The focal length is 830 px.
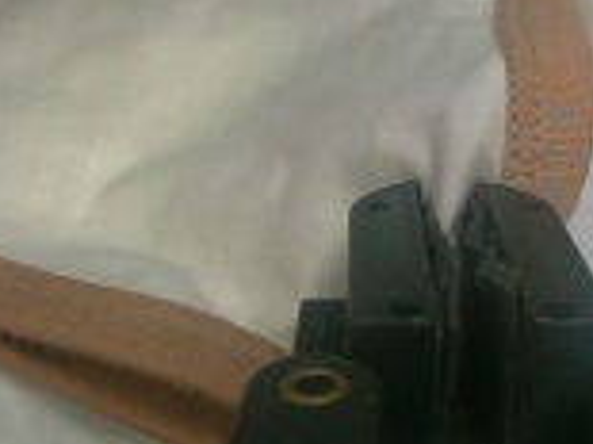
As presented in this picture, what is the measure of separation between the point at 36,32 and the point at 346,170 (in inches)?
3.08

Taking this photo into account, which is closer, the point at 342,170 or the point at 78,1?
the point at 342,170

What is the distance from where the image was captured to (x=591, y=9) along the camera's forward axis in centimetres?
14.2

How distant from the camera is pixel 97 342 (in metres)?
0.114

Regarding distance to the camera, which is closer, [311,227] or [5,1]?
[311,227]

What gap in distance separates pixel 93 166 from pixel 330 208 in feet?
0.159

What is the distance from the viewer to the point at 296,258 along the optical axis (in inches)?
4.82

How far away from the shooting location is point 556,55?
0.432 feet

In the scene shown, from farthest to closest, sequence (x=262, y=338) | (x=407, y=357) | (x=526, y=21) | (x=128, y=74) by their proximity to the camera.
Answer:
(x=128, y=74) > (x=526, y=21) > (x=262, y=338) > (x=407, y=357)

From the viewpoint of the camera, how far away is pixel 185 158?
0.145 metres

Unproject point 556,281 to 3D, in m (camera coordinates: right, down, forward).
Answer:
(0.026, 0.006, 0.082)

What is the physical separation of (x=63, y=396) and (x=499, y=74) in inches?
3.15

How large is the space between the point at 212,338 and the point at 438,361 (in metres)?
0.042

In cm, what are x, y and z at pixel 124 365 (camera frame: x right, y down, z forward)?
(-2.3, 1.9, 11.2)

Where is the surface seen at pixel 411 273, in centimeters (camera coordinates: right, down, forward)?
(1.2, 0.6, 8.9)

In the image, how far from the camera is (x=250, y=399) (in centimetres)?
7.2

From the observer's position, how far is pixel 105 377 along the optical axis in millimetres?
118

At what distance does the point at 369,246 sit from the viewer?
0.094 m

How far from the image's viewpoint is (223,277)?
0.127 meters

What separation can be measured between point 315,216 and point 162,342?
0.029 m

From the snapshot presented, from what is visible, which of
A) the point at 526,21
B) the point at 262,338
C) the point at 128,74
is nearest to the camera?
the point at 262,338

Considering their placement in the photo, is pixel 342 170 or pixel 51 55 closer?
pixel 342 170
